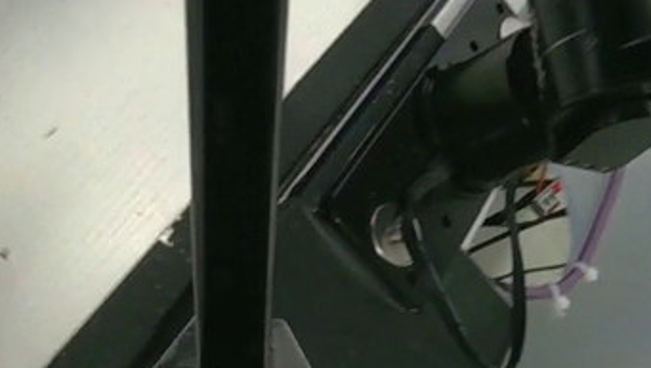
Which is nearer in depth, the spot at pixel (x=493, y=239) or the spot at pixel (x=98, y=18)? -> spot at pixel (x=98, y=18)
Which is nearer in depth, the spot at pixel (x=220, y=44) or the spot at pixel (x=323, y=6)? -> spot at pixel (x=220, y=44)
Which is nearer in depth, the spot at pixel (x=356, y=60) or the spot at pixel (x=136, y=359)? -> spot at pixel (x=136, y=359)
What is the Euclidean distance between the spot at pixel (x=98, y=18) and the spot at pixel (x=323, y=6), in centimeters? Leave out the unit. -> 12.1
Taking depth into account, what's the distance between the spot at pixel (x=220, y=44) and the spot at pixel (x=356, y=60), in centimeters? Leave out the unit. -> 34.8
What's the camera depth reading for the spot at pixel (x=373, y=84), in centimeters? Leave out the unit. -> 41.4
